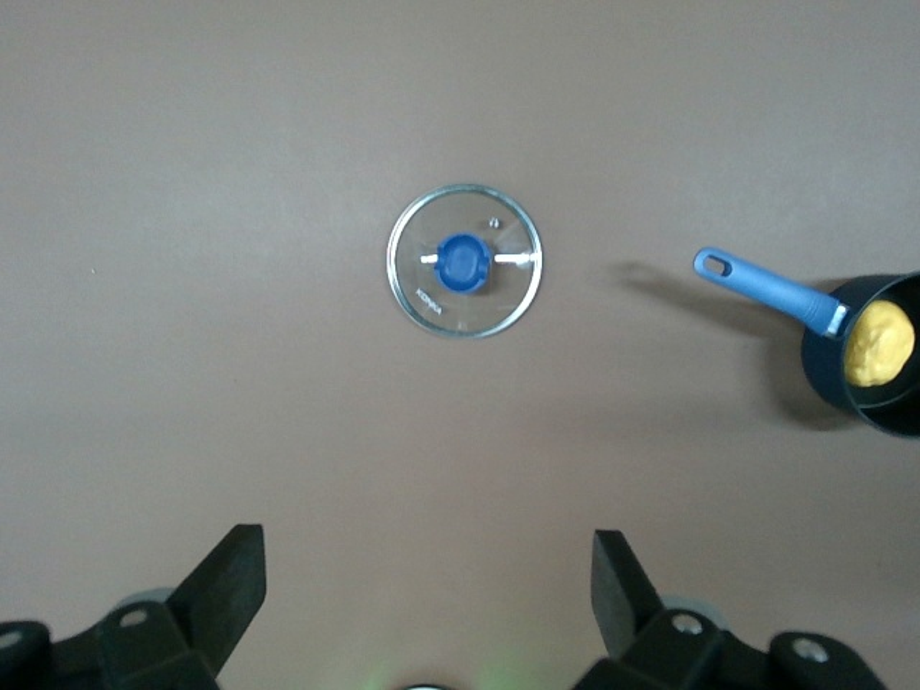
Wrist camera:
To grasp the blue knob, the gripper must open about 5.5 centimetres.
